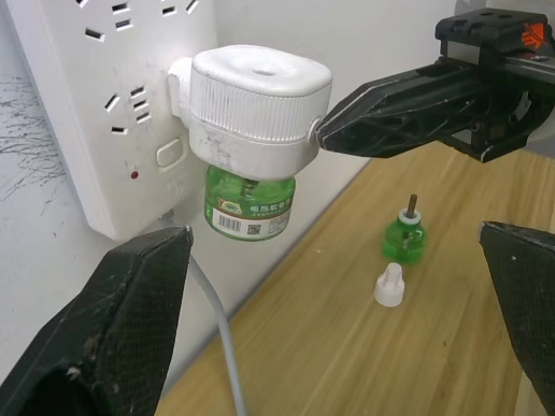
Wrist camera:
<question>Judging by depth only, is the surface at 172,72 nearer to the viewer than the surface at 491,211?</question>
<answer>yes</answer>
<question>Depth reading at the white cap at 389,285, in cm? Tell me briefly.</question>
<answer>38.8 centimetres or so.</answer>
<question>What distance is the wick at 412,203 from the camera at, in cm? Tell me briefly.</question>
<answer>Somewhere near 42.1 centimetres.</answer>
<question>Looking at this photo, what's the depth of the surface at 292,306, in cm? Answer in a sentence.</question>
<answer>The surface at 292,306 sits about 39.8 centimetres away.</answer>
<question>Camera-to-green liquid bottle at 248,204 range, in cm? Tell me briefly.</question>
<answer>About 19.7 centimetres from the camera.</answer>
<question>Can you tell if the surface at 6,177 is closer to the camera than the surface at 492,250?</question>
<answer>no</answer>
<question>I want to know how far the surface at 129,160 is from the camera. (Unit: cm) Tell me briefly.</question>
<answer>19.5 centimetres.</answer>
